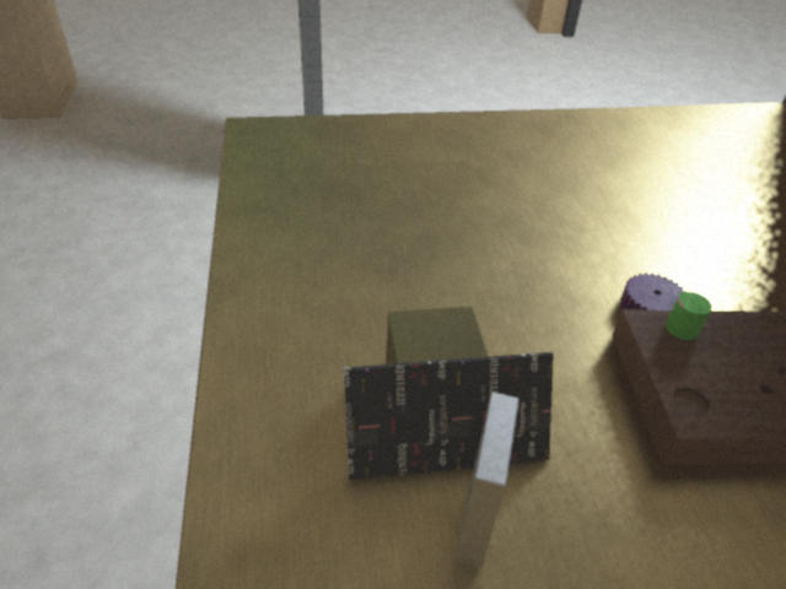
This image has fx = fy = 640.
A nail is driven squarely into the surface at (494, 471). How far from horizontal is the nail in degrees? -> 90
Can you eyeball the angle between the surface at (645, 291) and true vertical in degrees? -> 90
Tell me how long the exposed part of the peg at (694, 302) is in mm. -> 27
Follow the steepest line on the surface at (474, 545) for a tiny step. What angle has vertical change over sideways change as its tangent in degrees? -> 90
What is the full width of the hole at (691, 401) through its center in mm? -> 24
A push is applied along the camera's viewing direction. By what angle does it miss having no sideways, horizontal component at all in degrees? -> 48
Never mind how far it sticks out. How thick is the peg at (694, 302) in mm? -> 25
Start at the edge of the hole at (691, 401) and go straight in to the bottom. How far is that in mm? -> 4
